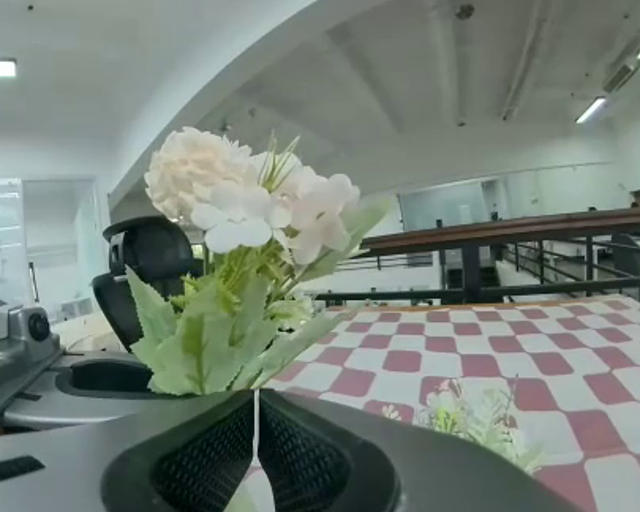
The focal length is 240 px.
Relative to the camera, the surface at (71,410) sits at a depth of 57mm.
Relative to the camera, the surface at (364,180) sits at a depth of 7167mm.
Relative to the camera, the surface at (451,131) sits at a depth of 5652mm.
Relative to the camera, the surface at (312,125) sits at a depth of 5037mm.
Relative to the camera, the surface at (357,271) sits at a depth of 7449mm.
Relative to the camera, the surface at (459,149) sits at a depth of 5871mm.
